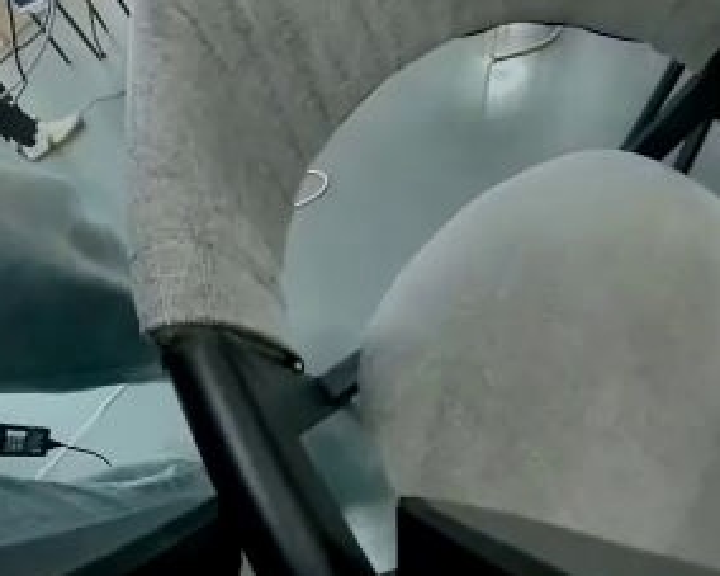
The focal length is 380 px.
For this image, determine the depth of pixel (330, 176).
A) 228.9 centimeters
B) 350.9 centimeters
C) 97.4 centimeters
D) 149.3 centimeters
C
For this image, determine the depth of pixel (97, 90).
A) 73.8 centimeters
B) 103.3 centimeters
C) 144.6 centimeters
C
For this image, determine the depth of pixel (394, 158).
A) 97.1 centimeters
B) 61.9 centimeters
A
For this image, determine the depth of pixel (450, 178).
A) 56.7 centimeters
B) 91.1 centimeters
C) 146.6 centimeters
B
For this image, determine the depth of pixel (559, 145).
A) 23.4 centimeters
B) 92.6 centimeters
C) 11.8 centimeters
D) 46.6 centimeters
B
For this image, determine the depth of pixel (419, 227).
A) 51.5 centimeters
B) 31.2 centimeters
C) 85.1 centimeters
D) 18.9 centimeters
C
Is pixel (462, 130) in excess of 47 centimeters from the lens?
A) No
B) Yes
B
